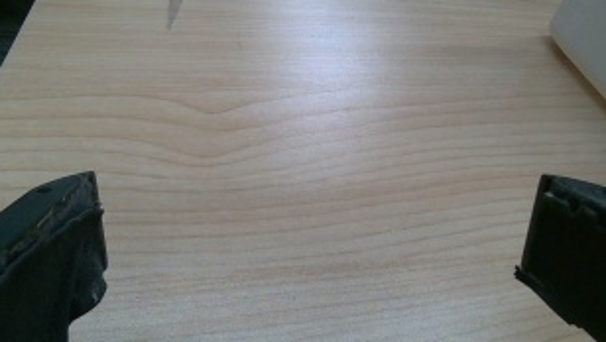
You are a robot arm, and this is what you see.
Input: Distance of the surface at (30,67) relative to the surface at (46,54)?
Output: Around 11 mm.
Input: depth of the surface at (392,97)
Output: Around 188 mm.
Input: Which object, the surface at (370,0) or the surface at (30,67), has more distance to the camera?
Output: The surface at (370,0).
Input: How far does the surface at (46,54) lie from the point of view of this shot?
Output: Around 174 mm.
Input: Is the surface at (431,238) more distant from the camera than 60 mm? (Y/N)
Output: Y.
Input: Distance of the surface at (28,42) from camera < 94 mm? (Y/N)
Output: N.
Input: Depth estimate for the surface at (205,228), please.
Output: Around 128 mm.
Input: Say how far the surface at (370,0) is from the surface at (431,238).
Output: Around 160 mm.
